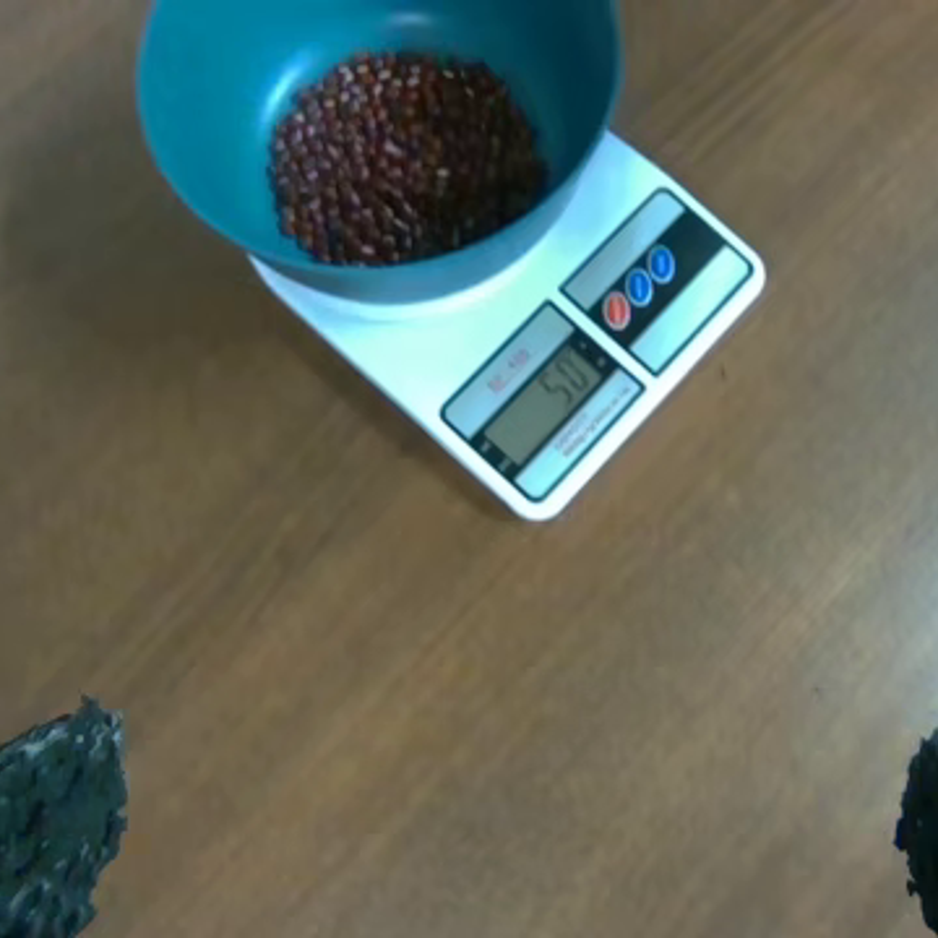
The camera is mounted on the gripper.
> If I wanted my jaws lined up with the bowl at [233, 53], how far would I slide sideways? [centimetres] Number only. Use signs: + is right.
-11.6
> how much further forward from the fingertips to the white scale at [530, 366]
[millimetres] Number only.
262
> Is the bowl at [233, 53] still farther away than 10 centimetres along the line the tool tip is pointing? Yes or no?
Yes.
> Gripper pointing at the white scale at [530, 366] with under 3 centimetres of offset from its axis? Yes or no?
No.
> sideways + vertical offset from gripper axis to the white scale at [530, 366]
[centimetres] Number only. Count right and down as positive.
(0.1, 4.3)
